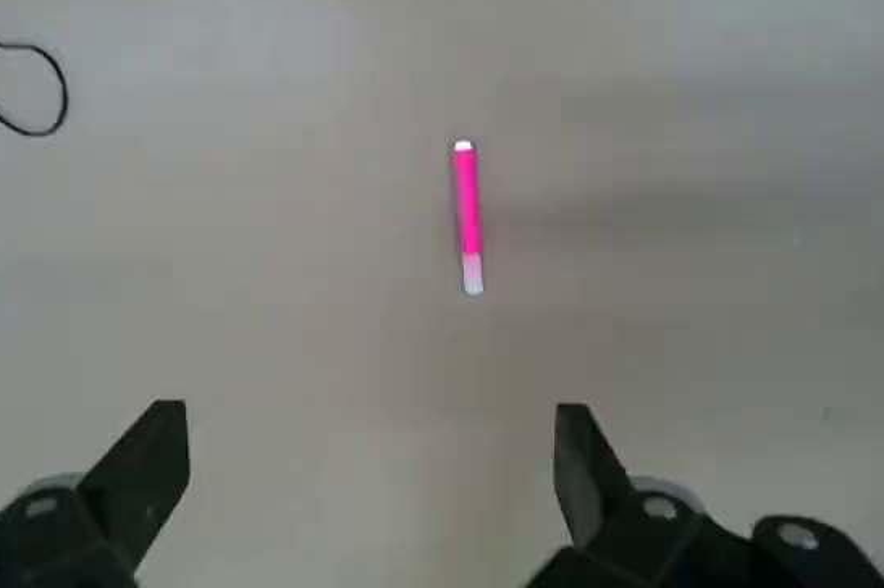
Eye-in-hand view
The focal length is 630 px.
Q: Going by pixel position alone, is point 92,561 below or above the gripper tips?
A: Below.
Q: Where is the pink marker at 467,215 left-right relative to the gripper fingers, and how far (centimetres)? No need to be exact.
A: Right 5 cm.
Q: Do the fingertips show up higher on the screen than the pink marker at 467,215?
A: No.
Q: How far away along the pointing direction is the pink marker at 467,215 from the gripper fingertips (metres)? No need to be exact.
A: Roughly 0.39 m.
